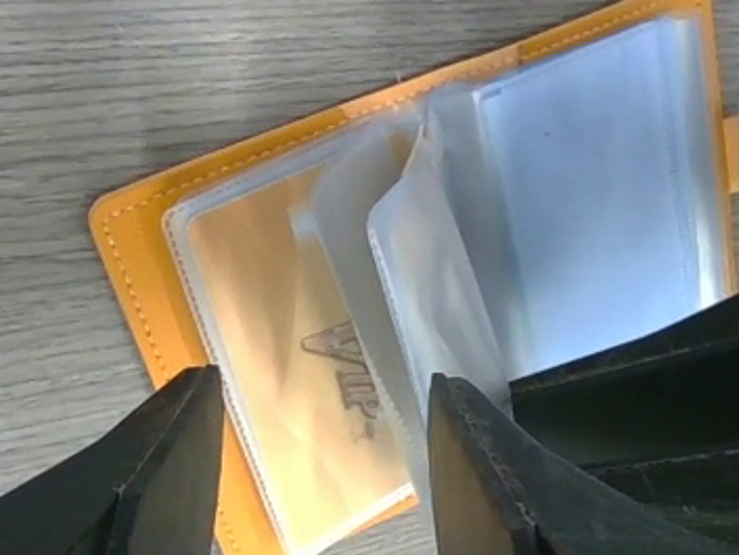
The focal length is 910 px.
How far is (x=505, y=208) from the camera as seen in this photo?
8.27 inches

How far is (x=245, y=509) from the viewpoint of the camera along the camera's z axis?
21.4 cm

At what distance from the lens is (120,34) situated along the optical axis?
0.556ft

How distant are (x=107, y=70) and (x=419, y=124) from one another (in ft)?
0.217

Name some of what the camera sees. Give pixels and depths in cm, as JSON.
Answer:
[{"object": "gold credit card", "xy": [308, 382], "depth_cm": 20.6}]

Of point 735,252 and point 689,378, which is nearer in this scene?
point 689,378

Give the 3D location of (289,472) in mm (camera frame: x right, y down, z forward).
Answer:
(-19, 46, 212)

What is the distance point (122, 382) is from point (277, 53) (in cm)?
7.7

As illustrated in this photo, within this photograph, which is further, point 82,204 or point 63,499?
point 82,204

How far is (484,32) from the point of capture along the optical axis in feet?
0.672

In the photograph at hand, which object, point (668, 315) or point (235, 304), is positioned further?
point (668, 315)

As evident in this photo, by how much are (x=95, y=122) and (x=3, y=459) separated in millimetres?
73

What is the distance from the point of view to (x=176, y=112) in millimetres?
179

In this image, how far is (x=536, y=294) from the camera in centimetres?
22.3

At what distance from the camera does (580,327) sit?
23.2 centimetres

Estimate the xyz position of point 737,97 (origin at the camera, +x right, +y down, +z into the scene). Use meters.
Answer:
(0.099, -0.048, 0.246)

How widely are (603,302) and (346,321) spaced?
0.071 meters

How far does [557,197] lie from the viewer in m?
0.213
